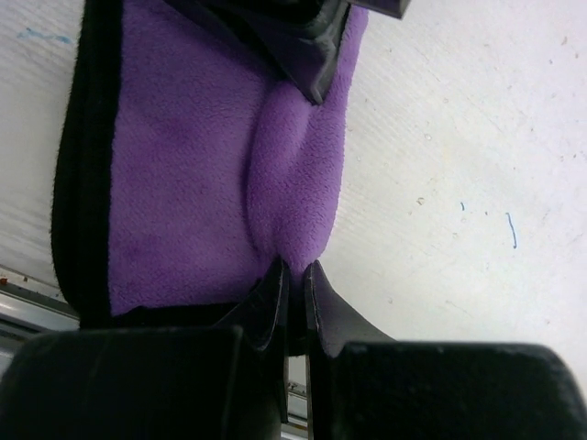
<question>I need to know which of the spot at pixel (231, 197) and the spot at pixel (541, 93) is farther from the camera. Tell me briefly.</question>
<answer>The spot at pixel (541, 93) is more distant.</answer>
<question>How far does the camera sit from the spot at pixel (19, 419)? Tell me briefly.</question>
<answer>The depth is 2.9 cm.</answer>
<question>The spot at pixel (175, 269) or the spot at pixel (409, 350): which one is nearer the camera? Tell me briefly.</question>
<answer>The closer one is the spot at pixel (409, 350).</answer>
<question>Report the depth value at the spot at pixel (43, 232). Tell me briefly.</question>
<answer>Somewhere near 13.5 cm.</answer>
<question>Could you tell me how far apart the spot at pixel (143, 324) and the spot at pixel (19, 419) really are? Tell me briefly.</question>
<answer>roughly 11.4 cm</answer>
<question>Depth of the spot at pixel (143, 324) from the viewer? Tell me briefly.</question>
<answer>Roughly 13.6 cm.</answer>
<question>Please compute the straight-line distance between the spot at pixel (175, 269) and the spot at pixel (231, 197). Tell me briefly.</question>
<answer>It comes to 3.5 cm.</answer>
